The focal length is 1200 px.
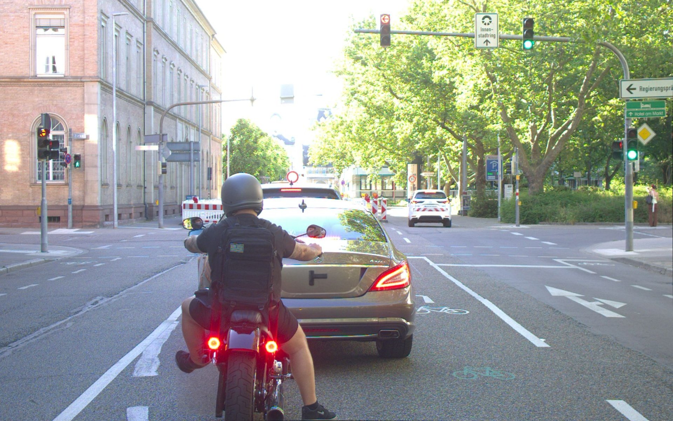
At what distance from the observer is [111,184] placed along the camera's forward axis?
48.9 meters

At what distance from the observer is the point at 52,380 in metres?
9.77

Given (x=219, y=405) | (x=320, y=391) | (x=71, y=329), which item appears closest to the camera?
(x=219, y=405)

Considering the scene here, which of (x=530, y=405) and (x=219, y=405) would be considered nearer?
(x=219, y=405)

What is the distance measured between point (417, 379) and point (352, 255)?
112 cm

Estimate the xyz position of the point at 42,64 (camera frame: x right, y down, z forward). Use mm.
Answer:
(-11722, -5683, 48333)

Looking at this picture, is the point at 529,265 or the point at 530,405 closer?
the point at 530,405

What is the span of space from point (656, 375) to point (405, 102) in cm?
6706

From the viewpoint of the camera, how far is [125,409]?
27.7 feet

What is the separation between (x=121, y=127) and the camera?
51.3 metres

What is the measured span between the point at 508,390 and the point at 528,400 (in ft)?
1.63

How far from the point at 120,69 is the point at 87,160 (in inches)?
199

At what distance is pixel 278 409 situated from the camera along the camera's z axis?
709 cm

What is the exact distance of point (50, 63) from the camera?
4856cm

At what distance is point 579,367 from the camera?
10.4 meters

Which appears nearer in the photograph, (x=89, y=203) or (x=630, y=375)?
(x=630, y=375)

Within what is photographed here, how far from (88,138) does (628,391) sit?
135 feet

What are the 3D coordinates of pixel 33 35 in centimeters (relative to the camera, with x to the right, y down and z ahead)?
(-1210, -679, 4829)

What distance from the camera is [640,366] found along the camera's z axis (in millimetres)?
10666

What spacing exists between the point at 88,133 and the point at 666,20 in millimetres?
24341

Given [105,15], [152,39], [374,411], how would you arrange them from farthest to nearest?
[152,39], [105,15], [374,411]

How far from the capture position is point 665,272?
24238mm

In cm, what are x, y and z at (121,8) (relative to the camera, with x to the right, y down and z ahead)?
(-912, -837, 5136)
